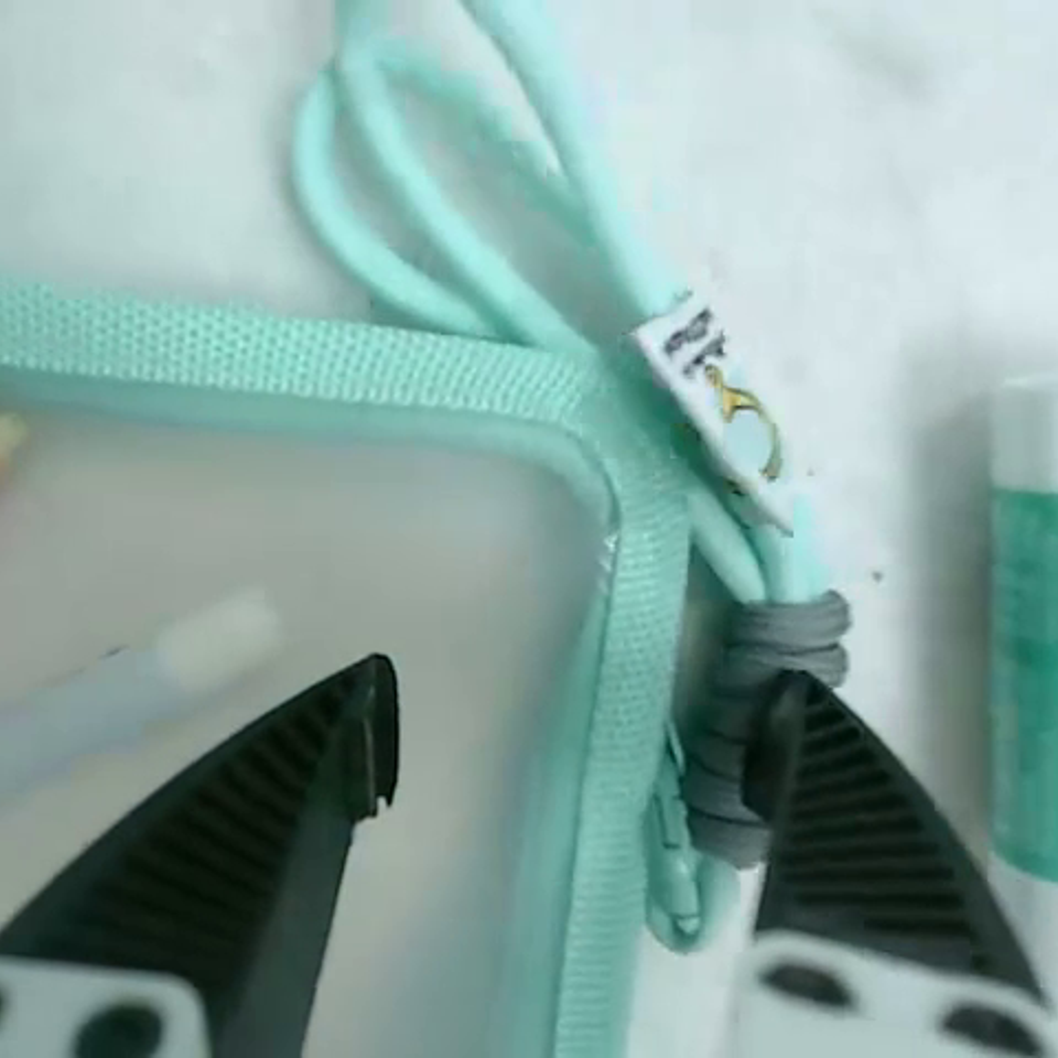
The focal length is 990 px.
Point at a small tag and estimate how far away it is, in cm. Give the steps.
Pixel: (684, 342)
Edges: (665, 315), (791, 504)
Apparent size = sqrt((791 - 665)^2 + (504 - 315)^2) = 227 px
True size ≈ 3.0 cm
Distance = focal length * true size / apparent size = 990 * 3.0 / 227 = 13.1 cm
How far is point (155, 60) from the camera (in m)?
0.134
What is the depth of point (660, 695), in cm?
13.9
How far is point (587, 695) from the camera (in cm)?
14.1
